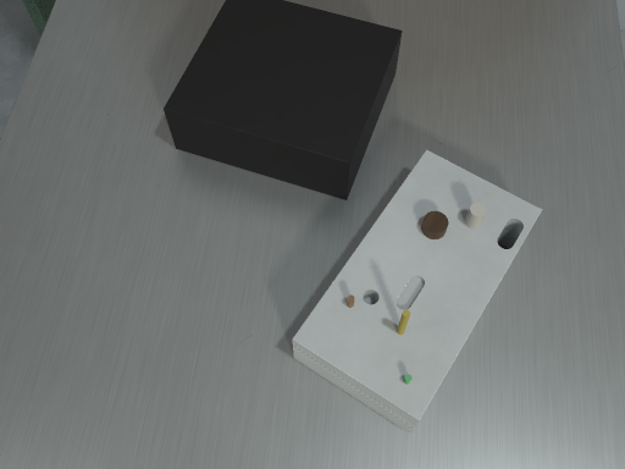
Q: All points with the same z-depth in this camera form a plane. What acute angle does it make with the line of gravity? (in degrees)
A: 62 deg
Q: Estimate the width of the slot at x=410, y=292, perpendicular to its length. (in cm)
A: 1.3 cm
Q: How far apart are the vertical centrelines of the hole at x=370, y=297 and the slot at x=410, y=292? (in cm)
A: 3.2 cm
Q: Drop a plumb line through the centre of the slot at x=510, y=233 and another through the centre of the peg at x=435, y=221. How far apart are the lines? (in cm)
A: 6.4 cm
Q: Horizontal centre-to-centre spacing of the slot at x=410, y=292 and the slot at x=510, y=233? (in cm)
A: 10.1 cm
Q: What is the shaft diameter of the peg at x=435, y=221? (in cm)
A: 2.1 cm
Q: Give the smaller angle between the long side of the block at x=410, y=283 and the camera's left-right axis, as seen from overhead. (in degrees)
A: 56 deg
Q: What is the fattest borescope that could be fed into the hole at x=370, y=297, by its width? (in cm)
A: 1.3 cm
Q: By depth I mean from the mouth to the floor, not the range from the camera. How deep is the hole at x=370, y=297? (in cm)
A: 1.6 cm
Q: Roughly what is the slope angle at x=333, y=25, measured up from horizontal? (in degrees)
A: 0 deg
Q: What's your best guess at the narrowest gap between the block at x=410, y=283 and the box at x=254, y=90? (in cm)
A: 4.4 cm
